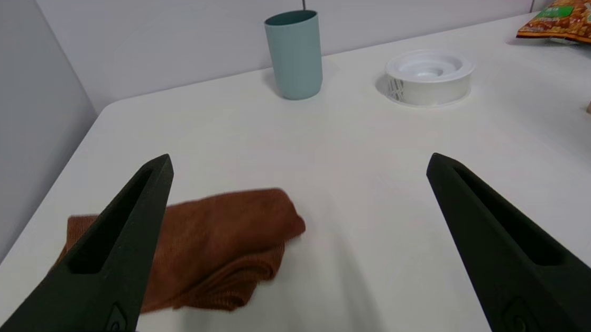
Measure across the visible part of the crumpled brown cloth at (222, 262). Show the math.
Physical size ≈ 9.3 cm
Edges: (221, 194), (224, 309)
Apparent size = √((224 − 221)² + (309 − 194)²) = 115 px
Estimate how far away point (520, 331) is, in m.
0.077
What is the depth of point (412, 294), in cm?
22.7
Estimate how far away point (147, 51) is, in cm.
55.9
